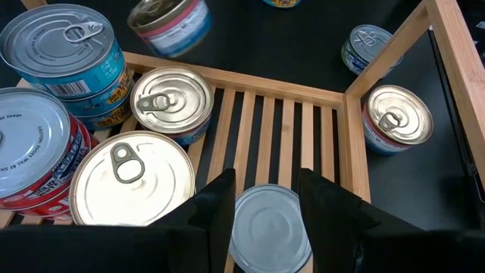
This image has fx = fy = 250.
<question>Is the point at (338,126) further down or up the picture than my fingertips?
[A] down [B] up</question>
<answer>B</answer>
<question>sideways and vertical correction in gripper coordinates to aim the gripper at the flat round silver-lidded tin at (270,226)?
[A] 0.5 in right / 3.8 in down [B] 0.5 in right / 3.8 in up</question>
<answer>A</answer>
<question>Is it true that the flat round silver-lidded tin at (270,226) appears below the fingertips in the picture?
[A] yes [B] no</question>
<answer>A</answer>
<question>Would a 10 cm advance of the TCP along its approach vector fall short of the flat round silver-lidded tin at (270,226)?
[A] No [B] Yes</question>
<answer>A</answer>
